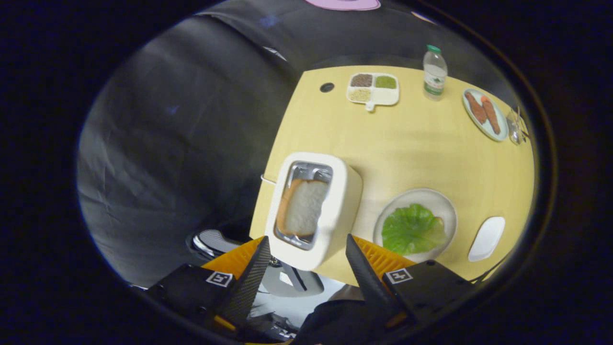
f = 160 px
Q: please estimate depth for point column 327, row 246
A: Approximately 21.4 cm
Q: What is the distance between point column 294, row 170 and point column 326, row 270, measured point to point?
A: Approximately 32.8 cm
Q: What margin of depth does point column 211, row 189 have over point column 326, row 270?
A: Approximately 24.9 cm
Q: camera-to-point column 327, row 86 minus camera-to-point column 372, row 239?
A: Approximately 14.4 cm
